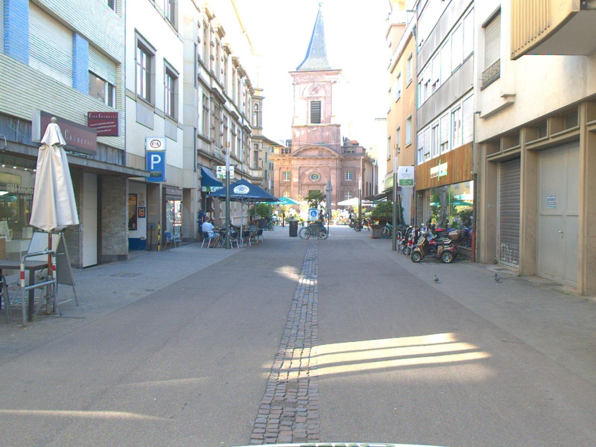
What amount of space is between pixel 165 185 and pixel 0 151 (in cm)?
1473

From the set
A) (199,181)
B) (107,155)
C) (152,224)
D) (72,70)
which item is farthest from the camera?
(199,181)

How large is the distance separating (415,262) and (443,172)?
5.91 metres

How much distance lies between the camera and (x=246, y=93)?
51.3 metres

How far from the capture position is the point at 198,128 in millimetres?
31499

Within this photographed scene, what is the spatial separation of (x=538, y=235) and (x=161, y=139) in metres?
13.3

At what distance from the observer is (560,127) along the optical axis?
13.4m

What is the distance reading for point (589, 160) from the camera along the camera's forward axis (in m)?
11.7

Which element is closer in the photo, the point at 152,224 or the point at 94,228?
the point at 94,228

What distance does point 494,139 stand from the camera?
708 inches

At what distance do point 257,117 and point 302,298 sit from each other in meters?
47.5

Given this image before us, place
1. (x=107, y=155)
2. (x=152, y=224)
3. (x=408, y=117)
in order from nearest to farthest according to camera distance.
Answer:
1. (x=107, y=155)
2. (x=152, y=224)
3. (x=408, y=117)

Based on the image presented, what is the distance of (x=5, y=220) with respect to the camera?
15998mm

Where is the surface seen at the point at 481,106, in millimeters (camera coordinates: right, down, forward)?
(5600, -3391, 18129)

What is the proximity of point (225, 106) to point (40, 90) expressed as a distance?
27477 millimetres

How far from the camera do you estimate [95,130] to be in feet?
52.2

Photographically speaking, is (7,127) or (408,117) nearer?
(7,127)

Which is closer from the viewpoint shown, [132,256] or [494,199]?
[494,199]

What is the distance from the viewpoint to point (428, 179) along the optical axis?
1087 inches

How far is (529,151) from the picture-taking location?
1518cm

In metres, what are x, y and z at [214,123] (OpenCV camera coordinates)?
(-4.92, -5.56, 35.36)

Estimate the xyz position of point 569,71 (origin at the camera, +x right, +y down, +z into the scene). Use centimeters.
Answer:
(560, -299, 1223)

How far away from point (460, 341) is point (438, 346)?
0.63 meters
